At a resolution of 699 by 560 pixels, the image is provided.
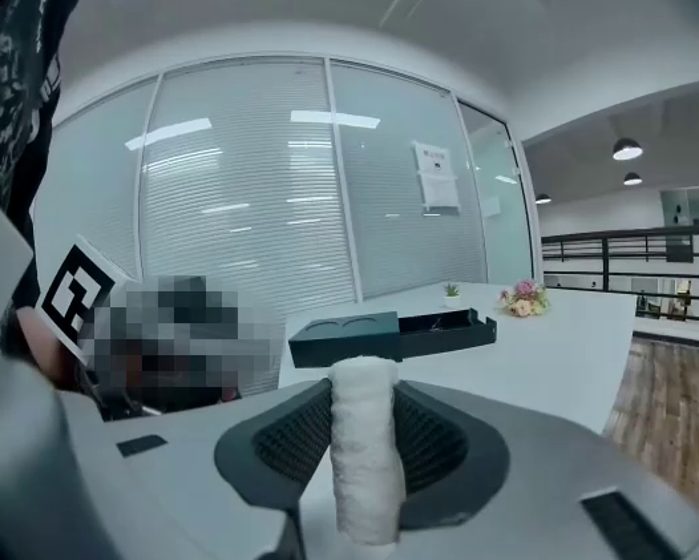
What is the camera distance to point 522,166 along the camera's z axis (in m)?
1.66

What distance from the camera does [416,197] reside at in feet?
3.99

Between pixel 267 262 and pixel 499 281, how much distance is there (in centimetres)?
186.7

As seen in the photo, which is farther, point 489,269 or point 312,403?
point 489,269

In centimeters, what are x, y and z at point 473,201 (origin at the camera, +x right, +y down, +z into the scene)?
(99.3, -63.4, 138.3)

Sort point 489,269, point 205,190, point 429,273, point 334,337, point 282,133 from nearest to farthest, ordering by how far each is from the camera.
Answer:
point 334,337, point 205,190, point 282,133, point 429,273, point 489,269

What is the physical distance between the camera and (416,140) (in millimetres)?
1209

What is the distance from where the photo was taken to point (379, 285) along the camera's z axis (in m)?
1.16

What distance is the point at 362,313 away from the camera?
84.6 centimetres

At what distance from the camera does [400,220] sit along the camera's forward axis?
3.888 ft

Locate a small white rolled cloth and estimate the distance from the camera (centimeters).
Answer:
[364,448], 8.9 centimeters

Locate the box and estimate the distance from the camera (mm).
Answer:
[390, 334], 389 mm

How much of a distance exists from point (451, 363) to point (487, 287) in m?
0.74

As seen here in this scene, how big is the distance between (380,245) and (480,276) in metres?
0.92

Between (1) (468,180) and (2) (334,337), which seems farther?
(1) (468,180)

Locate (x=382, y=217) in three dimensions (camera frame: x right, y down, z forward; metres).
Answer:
(0.192, -0.372, 1.149)

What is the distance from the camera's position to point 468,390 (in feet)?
0.85

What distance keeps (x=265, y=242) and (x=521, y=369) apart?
1055mm

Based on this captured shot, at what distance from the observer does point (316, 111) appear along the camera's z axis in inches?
39.26
